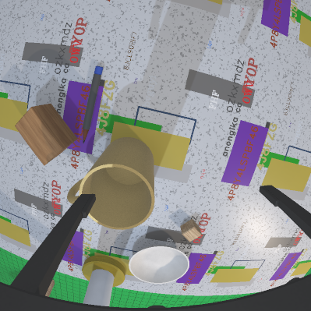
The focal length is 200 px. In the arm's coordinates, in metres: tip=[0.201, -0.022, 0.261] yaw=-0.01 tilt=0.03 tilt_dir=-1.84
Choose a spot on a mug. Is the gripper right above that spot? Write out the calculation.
Mug: pixel (120, 185)
Going straight down, the gripper lands at: (164, 133)
Error right in the image ≈ -0.067 m
Error up in the image ≈ -0.075 m
Image right, in the arm's axes = (cos(yaw), sin(yaw)) = (cos(-0.01), sin(-0.01)) = (1.000, -0.010)
Image up, in the arm's axes = (-sin(yaw), cos(yaw)) = (0.010, 1.000)
Move = error right × image right + error up × image up = -0.067 × (1.000, -0.010) + (-0.075) × (0.010, 1.000) = (-0.068, -0.074) m
New position = tip + move = (0.201, -0.022) + (-0.068, -0.074) = (0.133, -0.096) m
Length of the move = √((-0.068)² + (-0.074)²) = 0.100 m
Lined up (within 0.02 m)? 0.100 ≥ 0.02, so no
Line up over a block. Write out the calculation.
Block: pixel (45, 132)
Going straight down, the gripper lands at: (164, 133)
Error right in the image ≈ -0.151 m
Error up in the image ≈ 0.019 m
Image right, in the arm's axes = (cos(yaw), sin(yaw)) = (cos(-0.01), sin(-0.01)) = (1.000, -0.010)
Image up, in the arm's axes = (-sin(yaw), cos(yaw)) = (0.010, 1.000)
Move = error right × image right + error up × image up = -0.151 × (1.000, -0.010) + 0.019 × (0.010, 1.000) = (-0.151, 0.021) m
New position = tip + move = (0.201, -0.022) + (-0.151, 0.021) = (0.050, -0.001) m
Length of the move = √((-0.151)² + 0.021²) = 0.152 m
Already lined up (within 0.02 m)? 0.152 ≥ 0.02, so no
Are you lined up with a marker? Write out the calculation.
Marker: pixel (91, 100)
Going straight down, the gripper lands at: (164, 133)
Error right in the image ≈ -0.100 m
Error up in the image ≈ 0.052 m
Image right, in the arm's axes = (cos(yaw), sin(yaw)) = (cos(-0.01), sin(-0.01)) = (1.000, -0.010)
Image up, in the arm's axes = (-sin(yaw), cos(yaw)) = (0.010, 1.000)
Move = error right × image right + error up × image up = -0.100 × (1.000, -0.010) + 0.052 × (0.010, 1.000) = (-0.099, 0.053) m
New position = tip + move = (0.201, -0.022) + (-0.099, 0.053) = (0.102, 0.031) m
Length of the move = √((-0.099)² + 0.053²) = 0.112 m
Lined up (within 0.02 m)? 0.112 ≥ 0.02, so no
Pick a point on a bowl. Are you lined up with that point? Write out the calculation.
Bowl: pixel (159, 264)
Going straight down, the gripper lands at: (164, 133)
Error right in the image ≈ -0.010 m
Error up in the image ≈ -0.261 m
Image right, in the arm's axes = (cos(yaw), sin(yaw)) = (cos(-0.01), sin(-0.01)) = (1.000, -0.010)
Image up, in the arm's axes = (-sin(yaw), cos(yaw)) = (0.010, 1.000)
Move = error right × image right + error up × image up = -0.010 × (1.000, -0.010) + (-0.261) × (0.010, 1.000) = (-0.013, -0.261) m
New position = tip + move = (0.201, -0.022) + (-0.013, -0.261) = (0.188, -0.283) m
Length of the move = √((-0.013)² + (-0.261)²) = 0.261 m
Lined up (within 0.02 m)? 0.261 ≥ 0.02, so no
